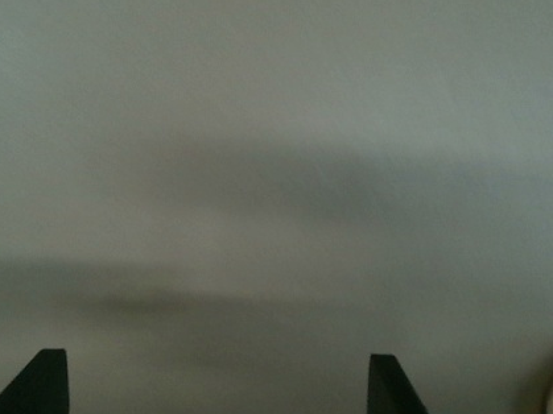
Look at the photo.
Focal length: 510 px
**Let me know whether pixel <420, 41> is farther from the camera than 50 centimetres. Answer yes or no.**
No

**How far does pixel <491, 46> sit from pixel <251, 285>? Reply in plain English.**
I get 16.5 centimetres.

**Along the viewing direction, how far away is pixel <159, 210>? Reply in plain English.**
22.7 centimetres or so.

**Kindly provide the distance between pixel <227, 157> and pixel <298, 75>. Reply in plain English.**
approx 4.9 centimetres

**please estimate depth for pixel <491, 46>
Reply in plain English.**
I'd say 25.3 centimetres.

**Estimate the distance between the camera and pixel <298, 75>. Reply in plain English.**
Pixel <298, 75> sits about 23.2 centimetres away.

**What distance separates pixel <94, 239> from pixel <159, 210>? Reply in plain English.**
~3.1 centimetres

**Please tell me the depth of pixel <227, 157> as seen from the camera. Reply in plain English.**
Estimated at 23.0 centimetres.

